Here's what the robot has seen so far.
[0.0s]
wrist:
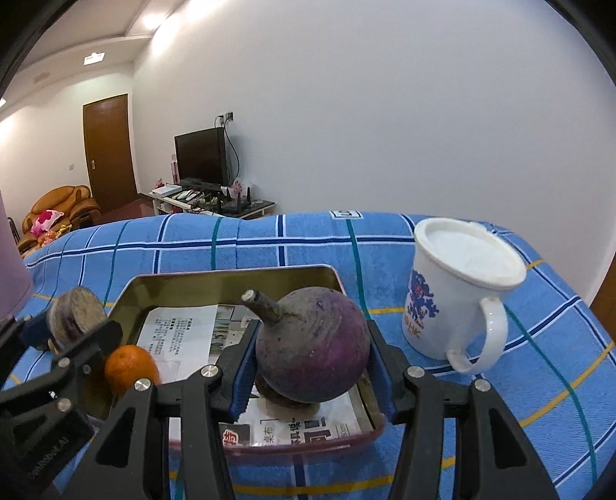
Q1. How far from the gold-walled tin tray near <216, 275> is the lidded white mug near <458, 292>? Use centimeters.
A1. Looks like 19.6cm.

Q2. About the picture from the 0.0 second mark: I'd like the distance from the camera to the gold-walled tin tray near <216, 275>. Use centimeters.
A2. The depth is 20.3cm.

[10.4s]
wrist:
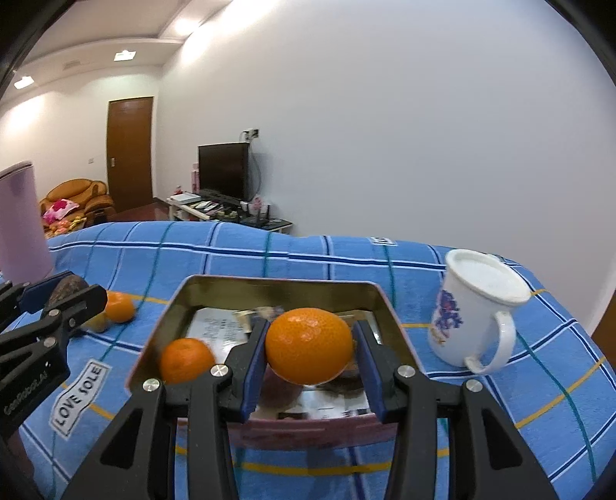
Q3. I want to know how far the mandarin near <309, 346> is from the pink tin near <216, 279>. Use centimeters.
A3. 16.7cm or so.

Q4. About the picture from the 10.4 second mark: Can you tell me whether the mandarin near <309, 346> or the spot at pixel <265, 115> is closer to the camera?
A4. The closer one is the mandarin near <309, 346>.

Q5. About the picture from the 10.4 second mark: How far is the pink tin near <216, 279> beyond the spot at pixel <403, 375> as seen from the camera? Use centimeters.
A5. Around 15.8cm deeper.

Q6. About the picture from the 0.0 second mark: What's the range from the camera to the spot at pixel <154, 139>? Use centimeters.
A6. The camera is 231.0cm from the spot at pixel <154, 139>.

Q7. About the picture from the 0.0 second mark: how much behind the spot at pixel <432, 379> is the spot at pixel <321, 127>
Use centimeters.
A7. Depth difference is 104.1cm.

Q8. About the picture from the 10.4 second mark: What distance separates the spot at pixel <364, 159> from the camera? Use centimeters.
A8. 114.3cm.

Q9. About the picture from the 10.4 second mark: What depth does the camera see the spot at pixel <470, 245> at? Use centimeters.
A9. Around 92.1cm.

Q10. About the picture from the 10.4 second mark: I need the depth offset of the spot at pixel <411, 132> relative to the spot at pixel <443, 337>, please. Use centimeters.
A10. My estimate is 73.5cm.

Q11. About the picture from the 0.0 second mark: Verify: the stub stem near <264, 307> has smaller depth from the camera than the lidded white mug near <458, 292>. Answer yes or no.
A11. Yes

